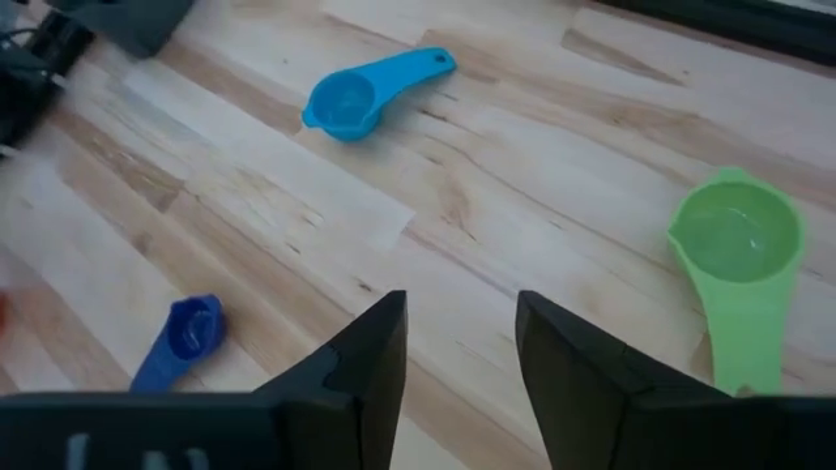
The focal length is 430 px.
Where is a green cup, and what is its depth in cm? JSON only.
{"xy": [736, 233], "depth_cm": 26.7}
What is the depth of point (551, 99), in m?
0.334
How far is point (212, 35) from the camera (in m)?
0.477
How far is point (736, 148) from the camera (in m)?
0.285
